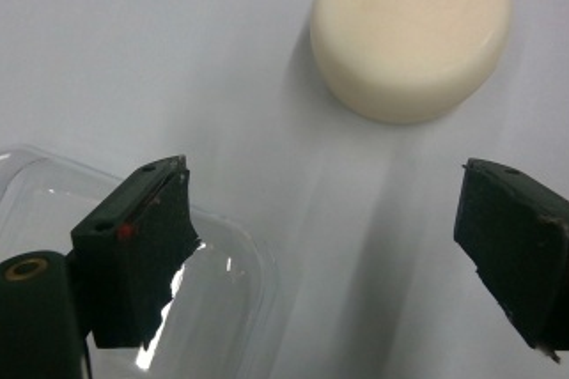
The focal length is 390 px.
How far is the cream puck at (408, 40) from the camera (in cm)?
12.4
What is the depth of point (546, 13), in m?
0.154
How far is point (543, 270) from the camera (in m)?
0.070
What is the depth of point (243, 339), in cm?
14.5
